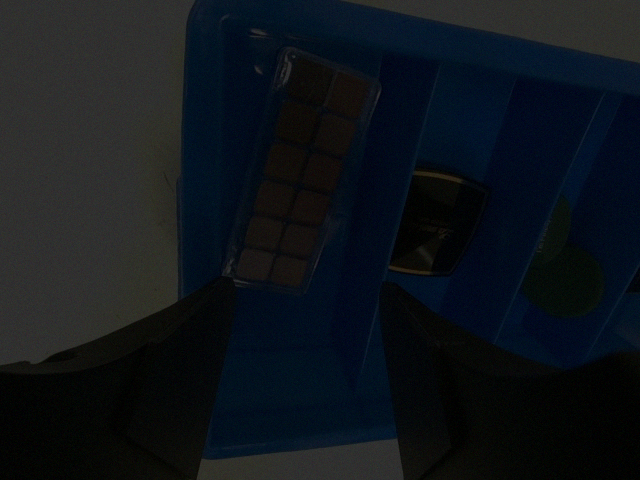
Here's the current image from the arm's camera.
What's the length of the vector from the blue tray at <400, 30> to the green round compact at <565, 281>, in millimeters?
224
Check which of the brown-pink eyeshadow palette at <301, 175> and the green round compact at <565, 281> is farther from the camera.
green round compact
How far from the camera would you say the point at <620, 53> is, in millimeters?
232
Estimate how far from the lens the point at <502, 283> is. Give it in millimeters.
227
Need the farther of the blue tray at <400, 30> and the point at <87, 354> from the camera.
blue tray at <400, 30>
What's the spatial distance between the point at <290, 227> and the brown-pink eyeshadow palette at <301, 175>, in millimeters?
30
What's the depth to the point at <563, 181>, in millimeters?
190
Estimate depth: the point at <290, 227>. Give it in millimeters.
222
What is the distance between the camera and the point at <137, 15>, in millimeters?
170
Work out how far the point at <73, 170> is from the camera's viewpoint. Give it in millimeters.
193
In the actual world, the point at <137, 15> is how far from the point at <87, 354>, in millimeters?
157
